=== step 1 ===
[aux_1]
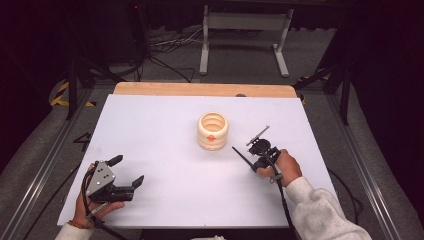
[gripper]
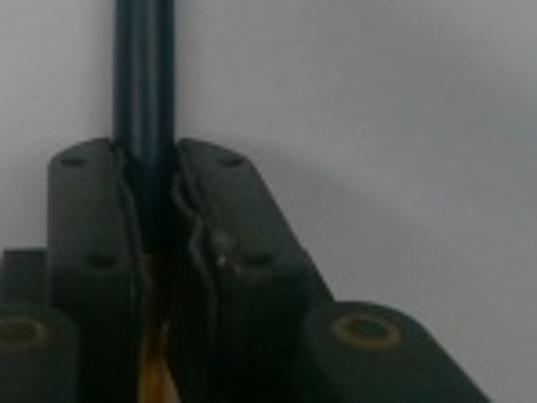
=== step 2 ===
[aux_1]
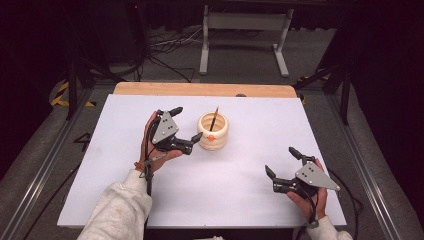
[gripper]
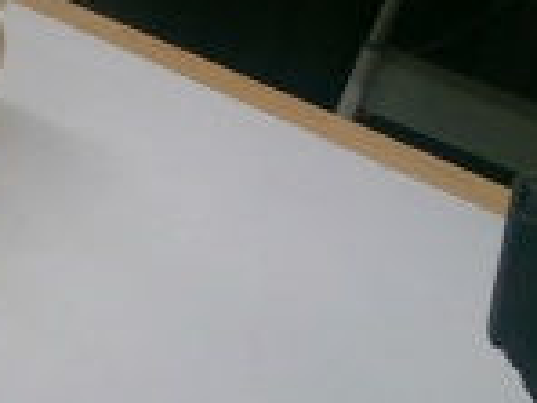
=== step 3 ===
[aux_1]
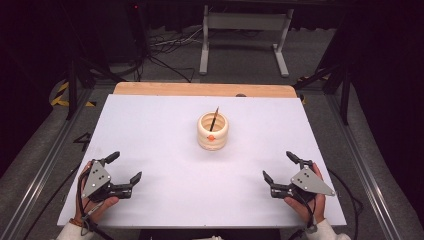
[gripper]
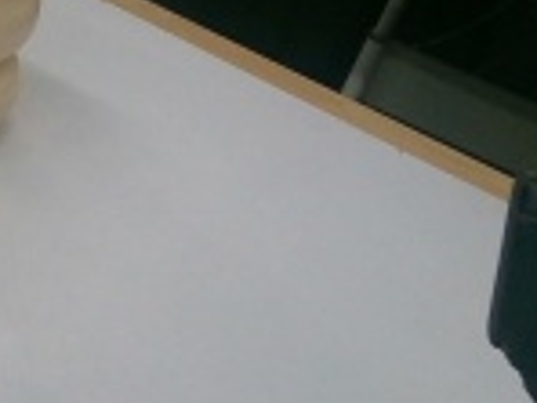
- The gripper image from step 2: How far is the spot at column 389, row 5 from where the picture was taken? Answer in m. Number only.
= 1.676
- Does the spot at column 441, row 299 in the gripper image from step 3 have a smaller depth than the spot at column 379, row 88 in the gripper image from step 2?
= Yes
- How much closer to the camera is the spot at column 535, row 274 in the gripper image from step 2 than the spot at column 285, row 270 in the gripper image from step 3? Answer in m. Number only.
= 0.214
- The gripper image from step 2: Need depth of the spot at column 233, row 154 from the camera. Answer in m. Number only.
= 0.404
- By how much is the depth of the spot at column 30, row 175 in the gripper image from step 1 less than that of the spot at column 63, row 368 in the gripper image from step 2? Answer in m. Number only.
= 0.128
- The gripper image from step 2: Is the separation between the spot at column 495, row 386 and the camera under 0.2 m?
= No
